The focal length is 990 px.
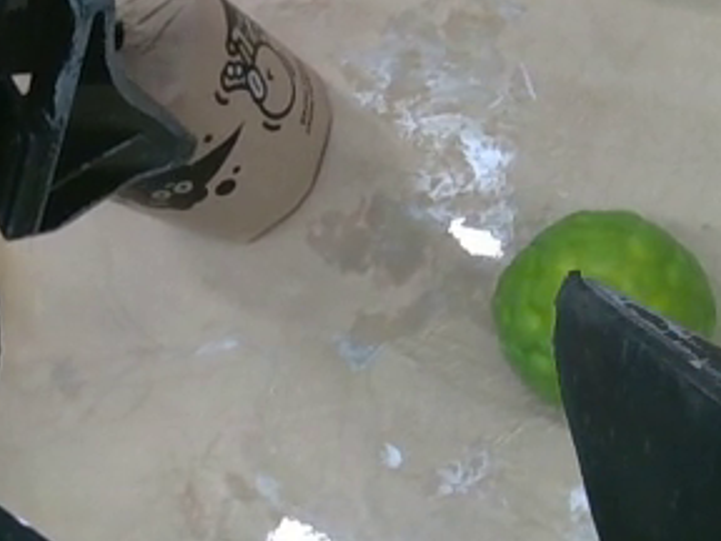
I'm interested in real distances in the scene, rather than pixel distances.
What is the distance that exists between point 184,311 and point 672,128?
236 mm

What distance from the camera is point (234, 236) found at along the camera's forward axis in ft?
1.510

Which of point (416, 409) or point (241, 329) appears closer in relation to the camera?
point (416, 409)

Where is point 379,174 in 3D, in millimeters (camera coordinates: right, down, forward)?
(8, -45, 450)

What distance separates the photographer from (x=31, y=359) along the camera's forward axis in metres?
0.510

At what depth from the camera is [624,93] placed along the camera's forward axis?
41.1 centimetres

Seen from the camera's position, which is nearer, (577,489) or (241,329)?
(577,489)

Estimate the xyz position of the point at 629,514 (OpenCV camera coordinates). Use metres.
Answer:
(0.032, 0.029, 0.122)

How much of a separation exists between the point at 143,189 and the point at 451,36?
0.160 metres

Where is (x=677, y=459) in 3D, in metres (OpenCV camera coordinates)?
(0.033, 0.019, 0.107)

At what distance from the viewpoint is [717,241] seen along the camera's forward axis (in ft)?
1.254

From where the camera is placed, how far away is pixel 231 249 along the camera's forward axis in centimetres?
47.4

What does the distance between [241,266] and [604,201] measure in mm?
170

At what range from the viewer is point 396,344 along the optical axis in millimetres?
426

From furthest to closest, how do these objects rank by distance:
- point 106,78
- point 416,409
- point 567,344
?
point 416,409, point 106,78, point 567,344

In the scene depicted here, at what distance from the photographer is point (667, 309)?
12.84 inches

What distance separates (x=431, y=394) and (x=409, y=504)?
45 millimetres

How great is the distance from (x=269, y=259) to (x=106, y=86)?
17.5cm

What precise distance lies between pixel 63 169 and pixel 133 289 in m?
0.178

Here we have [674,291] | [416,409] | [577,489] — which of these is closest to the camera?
[674,291]

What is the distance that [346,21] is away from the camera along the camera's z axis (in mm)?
480

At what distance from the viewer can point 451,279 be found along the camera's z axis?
1.388 feet

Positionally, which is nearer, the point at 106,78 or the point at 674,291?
the point at 106,78
